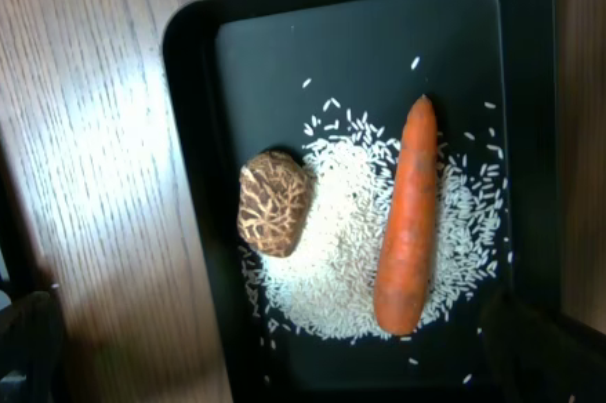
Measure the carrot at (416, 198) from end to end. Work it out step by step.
Actual size ≈ 13.0 cm
Endpoints: (392, 332), (433, 110)
Size in the image = √((433 - 392)² + (332 - 110)²) = 226 px
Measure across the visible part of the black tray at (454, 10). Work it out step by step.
Actual size ≈ 18.9 cm
Endpoints: (199, 225), (555, 161)
Size in the image = √((555 - 199)² + (225 - 161)²) = 362 px
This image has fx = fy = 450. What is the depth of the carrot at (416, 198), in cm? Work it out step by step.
Depth = focal length × actual size / size in the image = 450 × 13.0 / 226 = 25.9 cm
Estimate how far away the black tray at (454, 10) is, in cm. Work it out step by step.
Depth = focal length × actual size / size in the image = 450 × 18.9 / 362 = 23.5 cm
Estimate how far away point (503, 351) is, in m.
0.087
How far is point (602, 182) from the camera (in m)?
0.253
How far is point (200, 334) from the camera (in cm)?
31.4
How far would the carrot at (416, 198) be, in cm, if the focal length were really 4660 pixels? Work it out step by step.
Depth = focal length × actual size / size in the image = 4660 × 13.0 / 226 = 268.1 cm
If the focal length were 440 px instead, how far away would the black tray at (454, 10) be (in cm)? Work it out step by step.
Depth = focal length × actual size / size in the image = 440 × 18.9 / 362 = 23.0 cm
